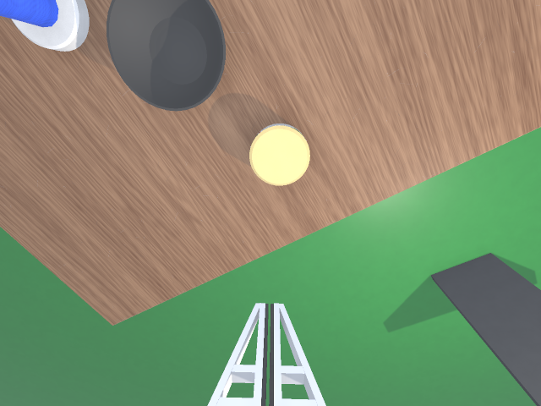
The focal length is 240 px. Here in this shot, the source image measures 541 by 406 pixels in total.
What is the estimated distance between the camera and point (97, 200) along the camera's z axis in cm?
41.4

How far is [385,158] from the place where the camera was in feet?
1.20

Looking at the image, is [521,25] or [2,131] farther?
[2,131]

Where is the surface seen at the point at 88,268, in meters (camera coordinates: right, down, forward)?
(-0.356, 0.128, 0.476)

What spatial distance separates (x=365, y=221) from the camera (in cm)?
133.0

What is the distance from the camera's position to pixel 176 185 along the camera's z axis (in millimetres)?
398

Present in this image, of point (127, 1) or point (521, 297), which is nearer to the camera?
point (127, 1)

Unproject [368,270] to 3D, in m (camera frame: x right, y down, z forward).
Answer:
(0.586, 0.403, 1.461)

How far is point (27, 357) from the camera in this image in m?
1.93

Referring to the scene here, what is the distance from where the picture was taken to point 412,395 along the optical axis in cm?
193.1

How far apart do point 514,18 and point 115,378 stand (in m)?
2.85

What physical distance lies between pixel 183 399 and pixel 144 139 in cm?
252.8

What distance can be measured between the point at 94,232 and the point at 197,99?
0.32 meters

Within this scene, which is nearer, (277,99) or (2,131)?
(277,99)

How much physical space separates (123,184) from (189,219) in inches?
4.69

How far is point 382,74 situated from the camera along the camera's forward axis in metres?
0.32

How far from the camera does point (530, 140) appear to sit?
1.13 meters

